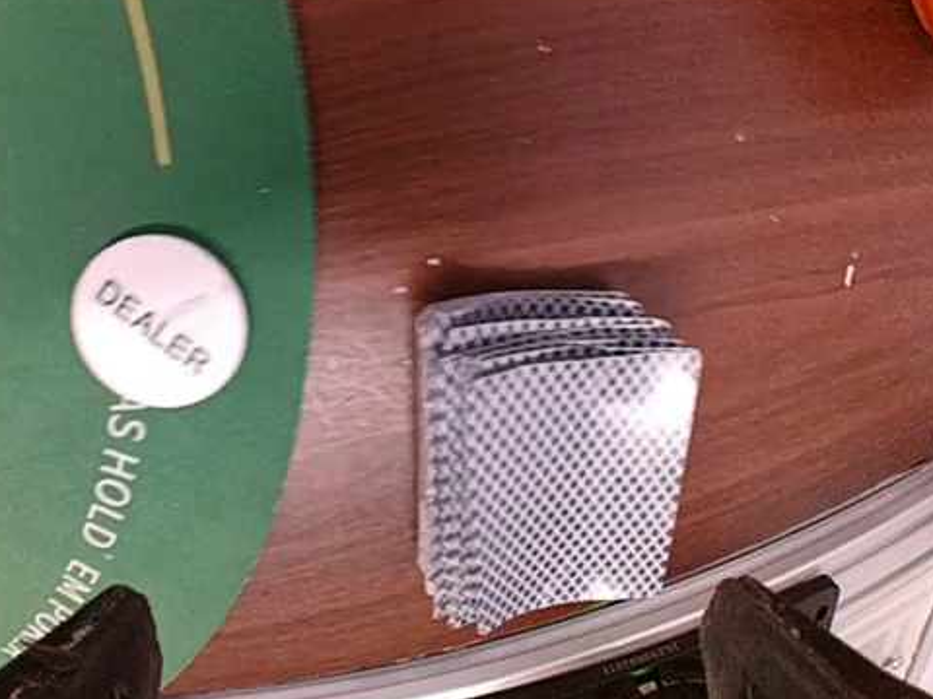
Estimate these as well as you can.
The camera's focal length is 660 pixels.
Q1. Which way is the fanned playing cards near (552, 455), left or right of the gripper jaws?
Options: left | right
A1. right

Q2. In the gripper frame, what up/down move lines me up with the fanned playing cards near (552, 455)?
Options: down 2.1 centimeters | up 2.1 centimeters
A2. down 2.1 centimeters

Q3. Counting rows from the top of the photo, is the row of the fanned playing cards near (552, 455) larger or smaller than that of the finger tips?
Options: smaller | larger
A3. smaller

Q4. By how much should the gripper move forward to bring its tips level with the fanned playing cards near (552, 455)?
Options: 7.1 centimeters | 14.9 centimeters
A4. 7.1 centimeters

